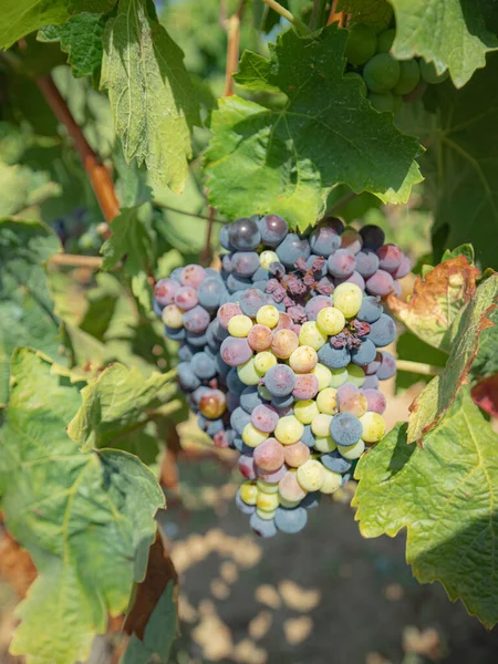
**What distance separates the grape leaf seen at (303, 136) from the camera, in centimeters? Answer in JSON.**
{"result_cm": 47.0}

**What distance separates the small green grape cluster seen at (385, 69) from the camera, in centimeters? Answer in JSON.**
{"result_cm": 46.0}

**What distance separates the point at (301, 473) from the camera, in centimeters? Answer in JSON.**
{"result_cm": 47.2}

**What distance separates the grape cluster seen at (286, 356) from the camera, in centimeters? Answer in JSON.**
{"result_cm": 46.0}

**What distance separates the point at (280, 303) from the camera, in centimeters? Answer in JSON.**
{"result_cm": 47.4}

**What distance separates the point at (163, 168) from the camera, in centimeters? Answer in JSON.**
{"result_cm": 47.7}

